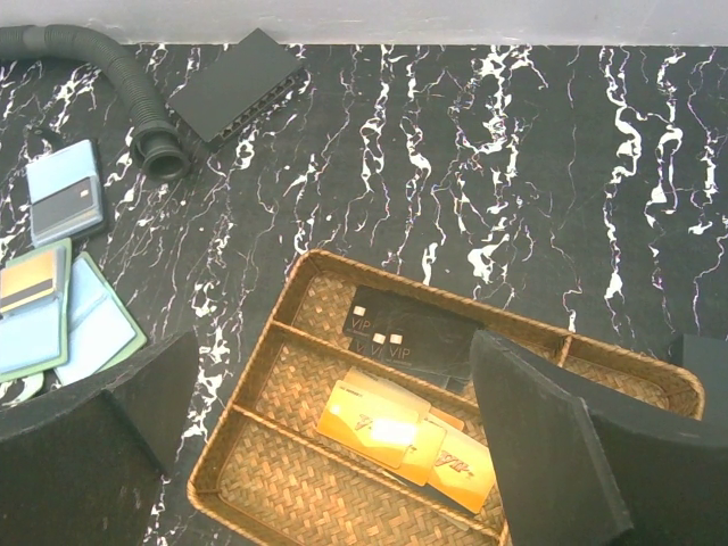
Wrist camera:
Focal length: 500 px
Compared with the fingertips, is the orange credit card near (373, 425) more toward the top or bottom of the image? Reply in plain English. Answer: The orange credit card near (373, 425) is closer to the bottom edge than the fingertips.
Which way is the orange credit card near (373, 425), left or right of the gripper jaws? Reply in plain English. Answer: Right, as far as I can tell.
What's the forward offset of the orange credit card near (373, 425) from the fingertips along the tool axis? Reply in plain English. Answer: Looks like 0.107m.
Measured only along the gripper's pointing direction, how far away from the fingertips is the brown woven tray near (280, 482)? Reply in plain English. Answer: Approx. 0.068m.
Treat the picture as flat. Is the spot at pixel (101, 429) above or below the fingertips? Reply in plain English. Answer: The spot at pixel (101, 429) appears below the fingertips in the picture.
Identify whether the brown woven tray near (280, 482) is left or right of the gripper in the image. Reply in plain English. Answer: Going by the photo, left.
